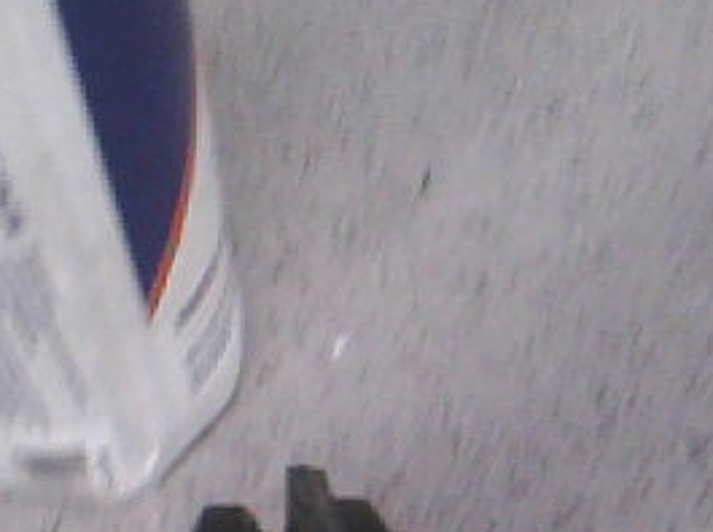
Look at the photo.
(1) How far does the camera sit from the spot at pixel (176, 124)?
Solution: approximately 202 millimetres
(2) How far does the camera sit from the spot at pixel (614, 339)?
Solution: approximately 310 millimetres
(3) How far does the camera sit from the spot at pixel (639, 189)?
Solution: approximately 332 millimetres
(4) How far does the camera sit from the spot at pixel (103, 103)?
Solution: approximately 180 millimetres
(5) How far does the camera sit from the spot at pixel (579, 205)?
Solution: approximately 330 millimetres
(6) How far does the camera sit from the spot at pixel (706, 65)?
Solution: approximately 354 millimetres
